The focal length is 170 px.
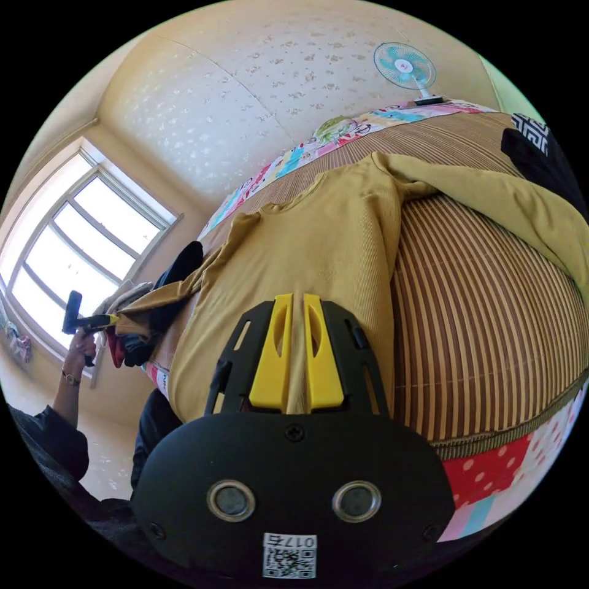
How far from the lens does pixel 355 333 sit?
0.283 ft

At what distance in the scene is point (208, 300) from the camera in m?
0.331

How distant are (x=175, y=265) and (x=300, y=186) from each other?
523mm

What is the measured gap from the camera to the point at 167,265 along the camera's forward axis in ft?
4.315

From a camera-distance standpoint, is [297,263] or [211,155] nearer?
[297,263]

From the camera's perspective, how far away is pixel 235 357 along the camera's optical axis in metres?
0.074

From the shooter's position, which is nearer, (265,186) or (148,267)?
(265,186)

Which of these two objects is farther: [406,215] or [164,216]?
[164,216]

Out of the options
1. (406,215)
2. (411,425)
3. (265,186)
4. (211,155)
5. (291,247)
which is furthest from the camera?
(211,155)

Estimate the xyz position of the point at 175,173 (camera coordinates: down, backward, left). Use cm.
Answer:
(-129.7, -121.6, 122.4)

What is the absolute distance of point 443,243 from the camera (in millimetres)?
123

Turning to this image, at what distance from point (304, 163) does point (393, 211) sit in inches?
26.07

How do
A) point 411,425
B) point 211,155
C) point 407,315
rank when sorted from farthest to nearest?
1. point 211,155
2. point 407,315
3. point 411,425

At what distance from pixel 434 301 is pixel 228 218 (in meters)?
0.940

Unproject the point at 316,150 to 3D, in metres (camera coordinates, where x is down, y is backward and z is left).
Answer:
(-0.743, -0.658, -0.108)

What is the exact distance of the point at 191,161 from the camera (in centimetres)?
113.2

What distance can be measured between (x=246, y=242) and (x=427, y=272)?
35.3 cm

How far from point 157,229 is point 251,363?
211.8 cm

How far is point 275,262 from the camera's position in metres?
0.257

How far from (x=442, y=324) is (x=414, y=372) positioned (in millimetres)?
40

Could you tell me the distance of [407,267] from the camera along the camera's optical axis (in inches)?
5.35

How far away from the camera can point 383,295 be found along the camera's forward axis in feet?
0.382

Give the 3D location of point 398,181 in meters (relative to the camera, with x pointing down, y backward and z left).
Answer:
(-0.156, -0.171, -0.137)
